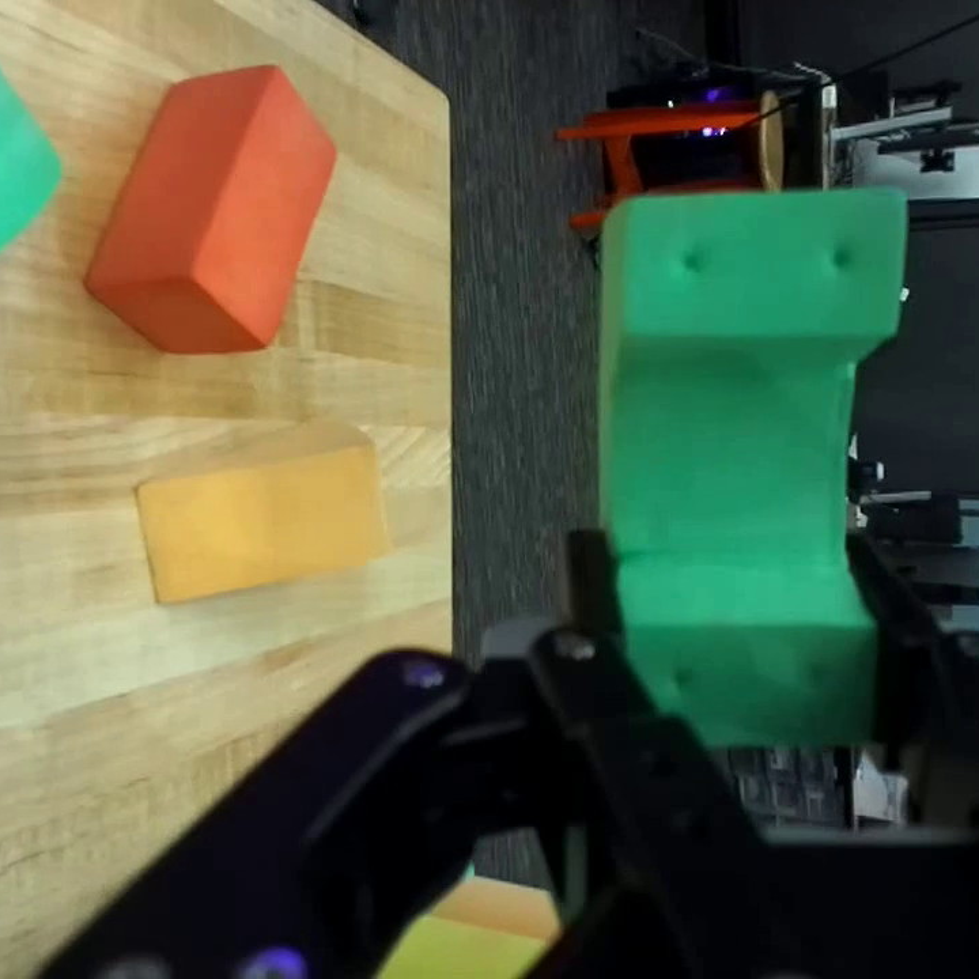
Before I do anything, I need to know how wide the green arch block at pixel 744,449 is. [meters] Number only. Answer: 0.038
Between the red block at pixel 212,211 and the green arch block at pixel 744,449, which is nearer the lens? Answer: green arch block
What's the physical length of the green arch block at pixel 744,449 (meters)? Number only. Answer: 0.079
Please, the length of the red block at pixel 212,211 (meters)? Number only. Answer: 0.085
